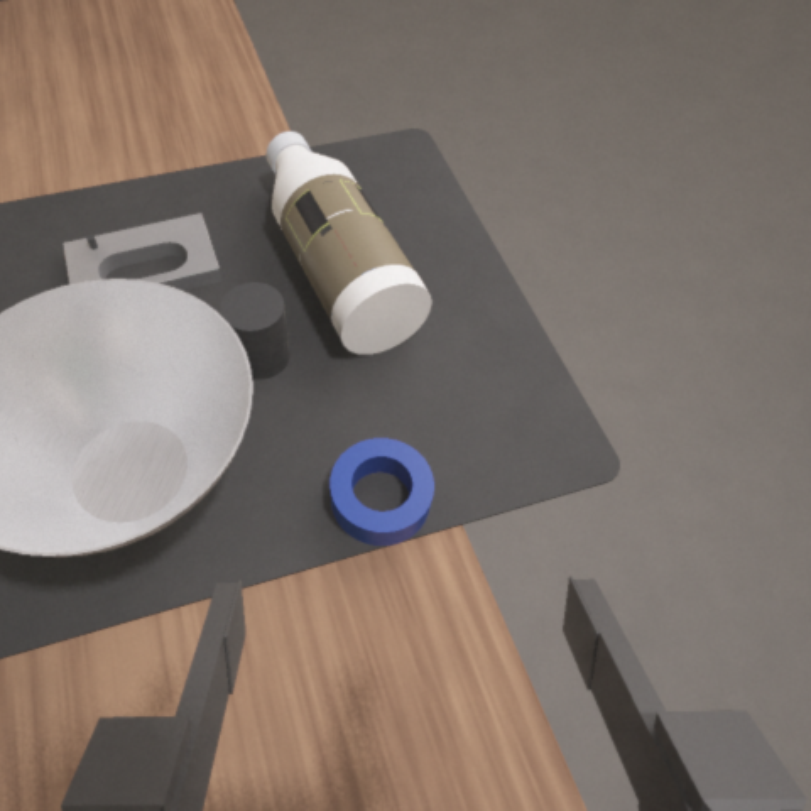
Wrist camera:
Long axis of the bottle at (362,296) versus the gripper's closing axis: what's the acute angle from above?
67°
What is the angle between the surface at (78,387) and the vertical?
35°
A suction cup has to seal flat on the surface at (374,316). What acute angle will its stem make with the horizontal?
0°
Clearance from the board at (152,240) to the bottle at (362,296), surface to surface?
4.6 centimetres
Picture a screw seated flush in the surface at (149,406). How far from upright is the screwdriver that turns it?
52°
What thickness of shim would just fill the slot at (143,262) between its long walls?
2.8 centimetres
